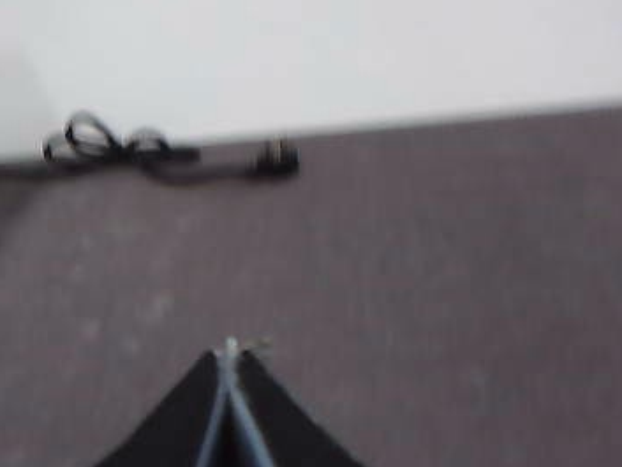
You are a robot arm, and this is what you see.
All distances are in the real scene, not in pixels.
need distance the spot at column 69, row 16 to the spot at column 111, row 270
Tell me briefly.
It comes to 30 cm.
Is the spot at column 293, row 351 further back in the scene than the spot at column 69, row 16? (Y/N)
N.
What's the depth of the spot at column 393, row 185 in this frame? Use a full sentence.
The camera is 67 cm from the spot at column 393, row 185.
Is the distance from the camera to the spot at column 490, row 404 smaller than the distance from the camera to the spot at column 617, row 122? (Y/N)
Y.
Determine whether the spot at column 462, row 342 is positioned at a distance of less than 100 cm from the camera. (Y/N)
Y.
